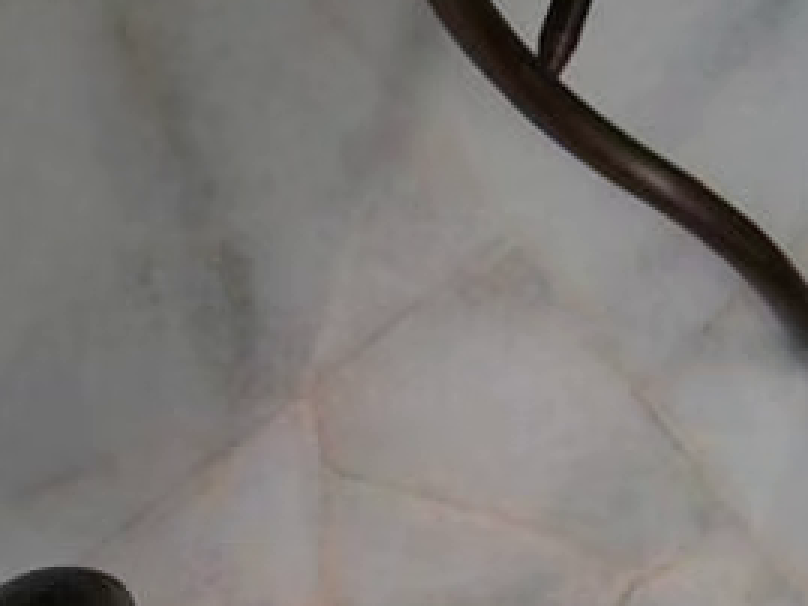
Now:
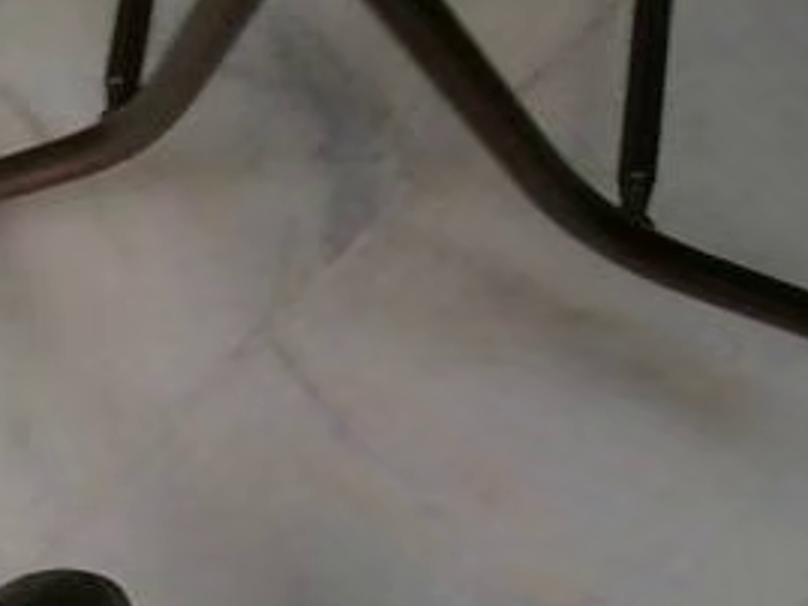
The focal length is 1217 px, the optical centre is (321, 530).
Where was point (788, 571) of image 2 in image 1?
out of view
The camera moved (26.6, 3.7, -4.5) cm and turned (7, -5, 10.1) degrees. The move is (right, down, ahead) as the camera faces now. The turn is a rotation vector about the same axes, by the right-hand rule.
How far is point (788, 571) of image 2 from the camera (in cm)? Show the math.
Match in image 1: out of view, so can't triangulate
Depth ≈ 65.1 cm
